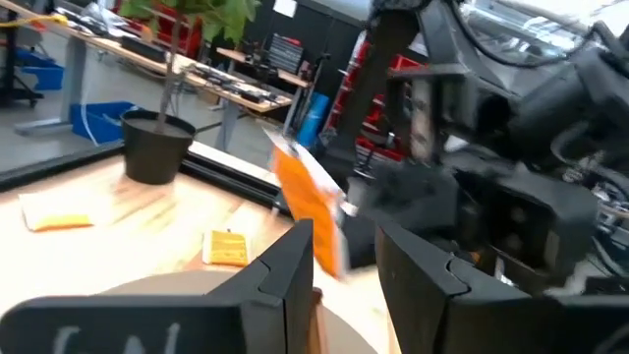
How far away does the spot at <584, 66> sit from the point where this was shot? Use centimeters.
about 20 cm
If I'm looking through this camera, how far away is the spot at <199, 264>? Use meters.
about 0.41 m
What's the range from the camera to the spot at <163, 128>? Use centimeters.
about 54 cm
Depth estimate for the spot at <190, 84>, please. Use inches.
about 70 in
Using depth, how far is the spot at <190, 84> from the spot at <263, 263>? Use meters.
about 1.92 m
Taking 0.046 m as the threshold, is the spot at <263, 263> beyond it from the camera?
yes
